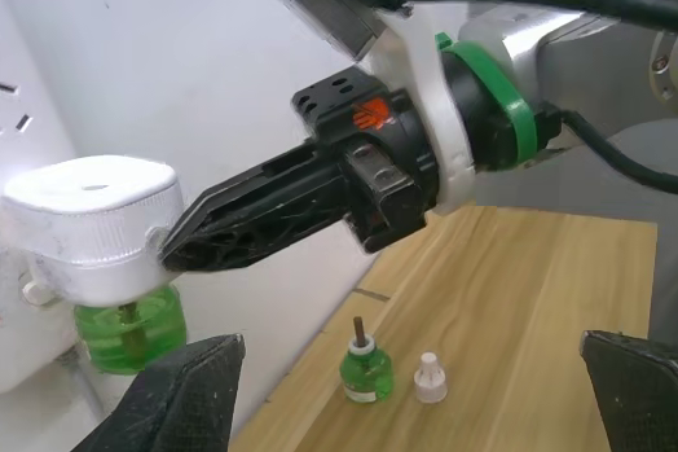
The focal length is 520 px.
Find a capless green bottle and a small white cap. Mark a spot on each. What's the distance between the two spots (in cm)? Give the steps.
Capless green bottle: pixel (360, 367), depth ≈ 42.2 cm
Small white cap: pixel (428, 378), depth ≈ 42.2 cm
Difference across the image ≈ 5.7 cm
Depth difference = 42.2 - 42.2 = 0.0 cm
Straight-line distance = √(difference across the image² + depth difference²) = √(5.7² + 0.0²) = 5.7 cm
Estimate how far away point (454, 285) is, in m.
0.545
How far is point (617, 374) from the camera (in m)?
0.091
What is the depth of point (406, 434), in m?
0.403
